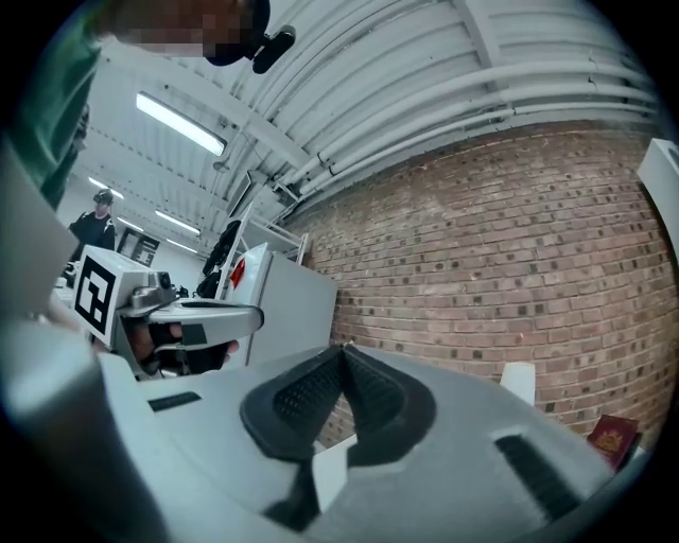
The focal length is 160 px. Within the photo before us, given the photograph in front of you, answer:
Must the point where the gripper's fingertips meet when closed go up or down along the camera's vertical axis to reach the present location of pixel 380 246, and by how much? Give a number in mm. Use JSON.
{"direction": "up", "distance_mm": 195}

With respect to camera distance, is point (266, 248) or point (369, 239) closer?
point (266, 248)

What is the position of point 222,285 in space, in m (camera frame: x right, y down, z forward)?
(-0.810, 0.116, 0.925)

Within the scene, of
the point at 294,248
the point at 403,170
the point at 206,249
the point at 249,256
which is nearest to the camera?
the point at 249,256

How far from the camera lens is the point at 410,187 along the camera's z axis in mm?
1009

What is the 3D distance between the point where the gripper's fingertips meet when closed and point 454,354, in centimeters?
73.3

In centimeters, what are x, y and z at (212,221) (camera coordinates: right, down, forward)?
(-317.6, -115.6, 319.7)

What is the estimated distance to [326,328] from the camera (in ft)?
3.06

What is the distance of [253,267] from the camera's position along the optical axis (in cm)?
68.0

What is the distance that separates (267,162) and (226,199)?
1421 mm

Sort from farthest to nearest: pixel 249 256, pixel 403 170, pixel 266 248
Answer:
1. pixel 403 170
2. pixel 249 256
3. pixel 266 248

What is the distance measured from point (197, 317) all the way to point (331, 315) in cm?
91.9

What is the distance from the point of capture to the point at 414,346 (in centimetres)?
68.6

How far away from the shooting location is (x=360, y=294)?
99.6cm

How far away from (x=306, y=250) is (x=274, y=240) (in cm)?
33.2

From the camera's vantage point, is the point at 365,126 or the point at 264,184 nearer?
the point at 365,126

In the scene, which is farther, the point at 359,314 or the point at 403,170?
the point at 403,170

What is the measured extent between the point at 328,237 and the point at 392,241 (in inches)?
25.15

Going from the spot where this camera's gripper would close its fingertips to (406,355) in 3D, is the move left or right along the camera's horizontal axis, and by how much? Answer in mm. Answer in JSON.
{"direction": "right", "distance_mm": 313}

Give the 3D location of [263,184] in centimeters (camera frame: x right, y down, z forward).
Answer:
(-98.3, -104.5, 173.2)

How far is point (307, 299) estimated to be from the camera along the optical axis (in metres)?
0.84

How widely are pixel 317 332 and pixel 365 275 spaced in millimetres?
456

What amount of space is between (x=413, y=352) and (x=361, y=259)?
0.65m

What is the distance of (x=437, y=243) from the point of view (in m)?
0.77

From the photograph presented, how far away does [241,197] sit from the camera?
74.53 inches

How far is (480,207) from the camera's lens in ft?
2.17

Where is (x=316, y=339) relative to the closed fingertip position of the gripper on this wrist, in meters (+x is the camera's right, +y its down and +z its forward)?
(-0.144, 0.352, 0.754)
